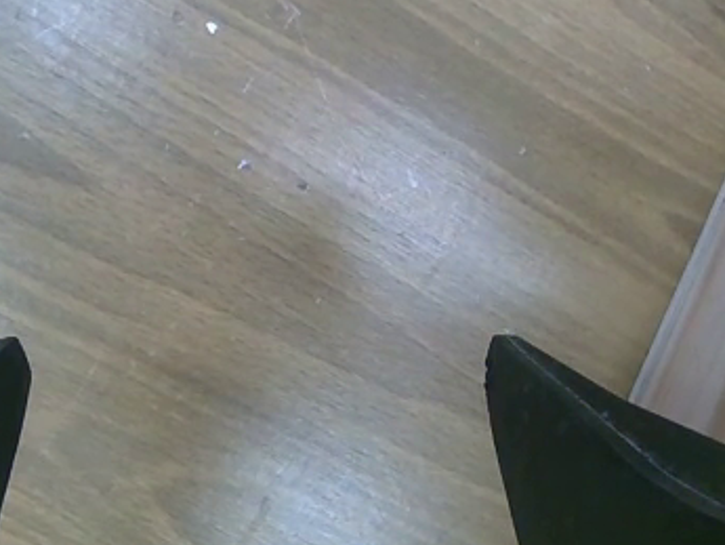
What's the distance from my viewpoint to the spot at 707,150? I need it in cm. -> 24.6 centimetres
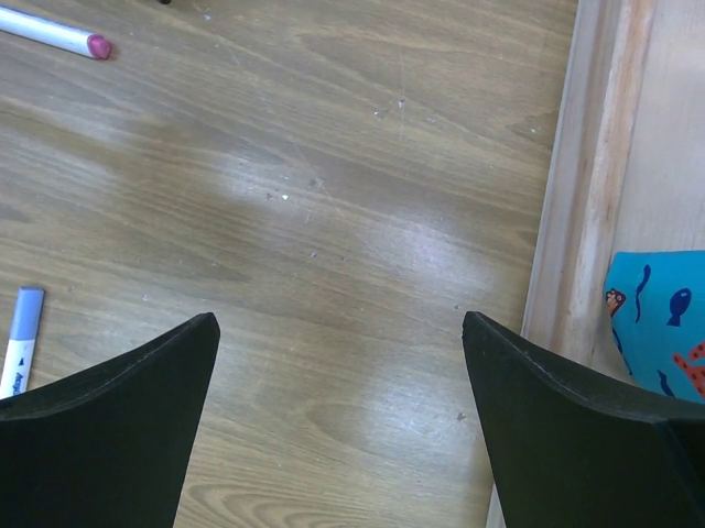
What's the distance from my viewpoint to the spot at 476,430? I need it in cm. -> 26.4 centimetres
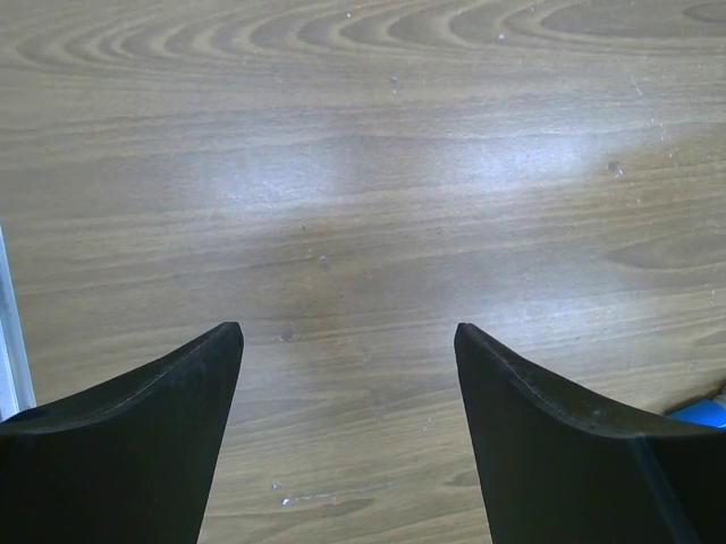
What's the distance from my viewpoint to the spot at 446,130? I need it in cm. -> 26.3 centimetres
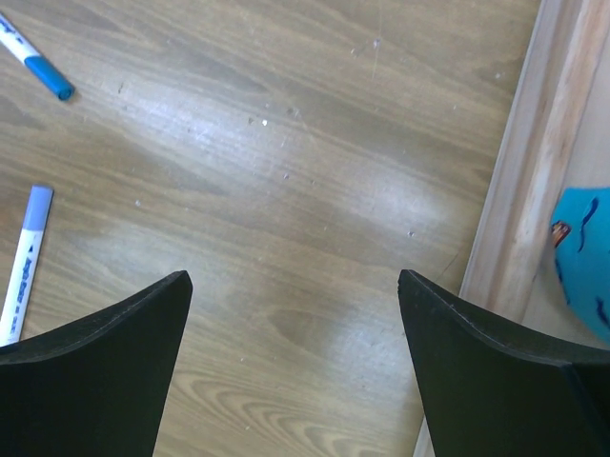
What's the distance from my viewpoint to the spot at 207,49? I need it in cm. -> 24.5 centimetres
